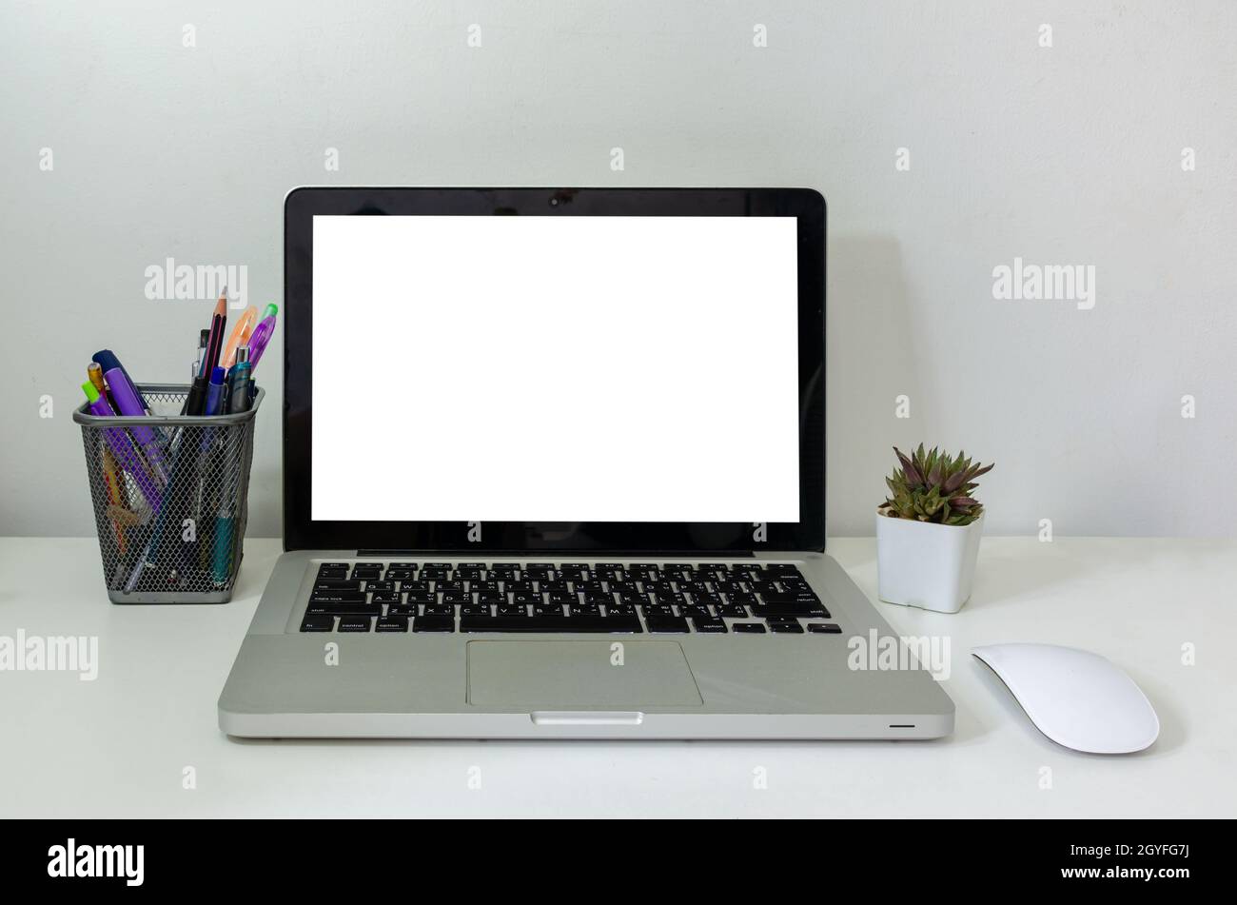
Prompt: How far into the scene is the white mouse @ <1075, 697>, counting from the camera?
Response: Roughly 29.5 inches.

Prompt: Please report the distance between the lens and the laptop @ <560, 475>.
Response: Roughly 37.4 inches.

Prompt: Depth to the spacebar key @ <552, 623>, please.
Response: Roughly 32.6 inches.

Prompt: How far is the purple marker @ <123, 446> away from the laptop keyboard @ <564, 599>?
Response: Roughly 9.6 inches.

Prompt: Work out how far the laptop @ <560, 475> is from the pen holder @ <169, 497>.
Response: Roughly 8.4 inches.

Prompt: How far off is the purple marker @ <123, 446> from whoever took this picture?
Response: Roughly 34.5 inches.

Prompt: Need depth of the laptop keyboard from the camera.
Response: Roughly 33.9 inches.

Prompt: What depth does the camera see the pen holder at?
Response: Roughly 34.6 inches.

